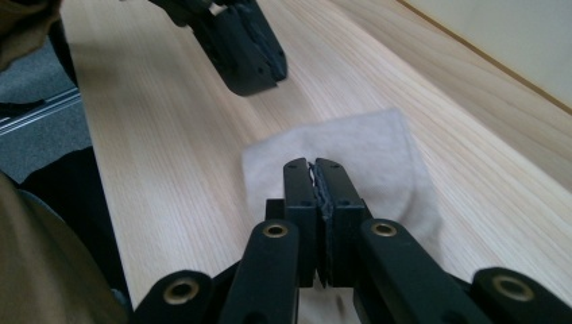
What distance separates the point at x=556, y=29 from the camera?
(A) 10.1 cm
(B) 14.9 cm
B
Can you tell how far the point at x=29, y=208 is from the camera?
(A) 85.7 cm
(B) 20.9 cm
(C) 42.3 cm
B
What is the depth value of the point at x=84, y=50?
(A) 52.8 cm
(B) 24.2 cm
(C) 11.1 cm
B
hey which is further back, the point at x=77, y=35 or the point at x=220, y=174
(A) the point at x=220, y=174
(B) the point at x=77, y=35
B
